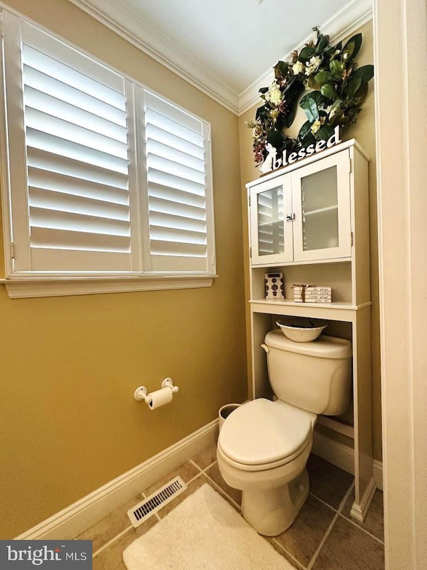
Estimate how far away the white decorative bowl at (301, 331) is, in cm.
132.8
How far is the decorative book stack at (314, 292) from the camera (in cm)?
129.7
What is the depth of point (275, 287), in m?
1.607
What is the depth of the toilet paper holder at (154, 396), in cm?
125.0
